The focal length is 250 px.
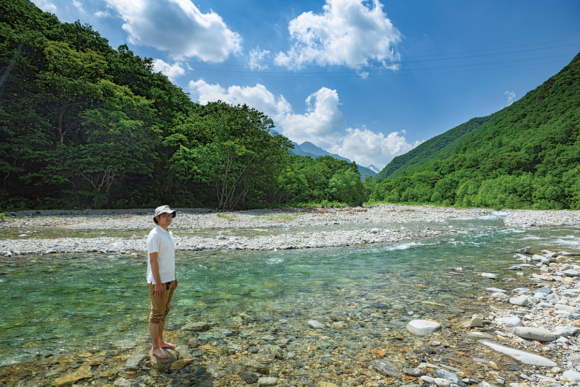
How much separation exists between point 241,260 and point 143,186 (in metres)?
25.3

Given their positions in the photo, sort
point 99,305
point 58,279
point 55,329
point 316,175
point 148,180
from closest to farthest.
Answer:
point 55,329
point 99,305
point 58,279
point 148,180
point 316,175

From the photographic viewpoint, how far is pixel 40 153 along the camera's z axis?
20516 millimetres

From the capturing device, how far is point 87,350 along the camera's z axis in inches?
137

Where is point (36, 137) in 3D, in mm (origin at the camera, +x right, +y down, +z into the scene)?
(-21000, -4673, 20781)

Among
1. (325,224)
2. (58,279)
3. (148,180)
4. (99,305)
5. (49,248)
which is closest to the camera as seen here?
(99,305)

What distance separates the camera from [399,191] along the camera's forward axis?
250ft

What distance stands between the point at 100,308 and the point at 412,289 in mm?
6901

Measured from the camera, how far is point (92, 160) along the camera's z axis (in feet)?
71.4

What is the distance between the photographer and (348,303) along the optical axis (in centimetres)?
545

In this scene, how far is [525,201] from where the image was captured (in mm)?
38656

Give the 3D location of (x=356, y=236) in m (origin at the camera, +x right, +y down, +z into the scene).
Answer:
(3.82, 2.44, 14.28)

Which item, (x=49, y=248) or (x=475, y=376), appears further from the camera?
(x=49, y=248)

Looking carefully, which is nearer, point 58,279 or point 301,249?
point 58,279

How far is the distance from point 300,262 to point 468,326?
5.62m

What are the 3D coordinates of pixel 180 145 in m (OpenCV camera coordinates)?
(-12.86, -5.62, 29.28)

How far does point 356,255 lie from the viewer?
403 inches

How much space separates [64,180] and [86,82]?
344 inches

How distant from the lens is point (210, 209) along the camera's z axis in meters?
29.7

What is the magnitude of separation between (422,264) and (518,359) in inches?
228

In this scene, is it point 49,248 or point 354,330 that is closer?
point 354,330

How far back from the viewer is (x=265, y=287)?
6.49 metres

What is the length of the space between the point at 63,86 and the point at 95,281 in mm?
23192
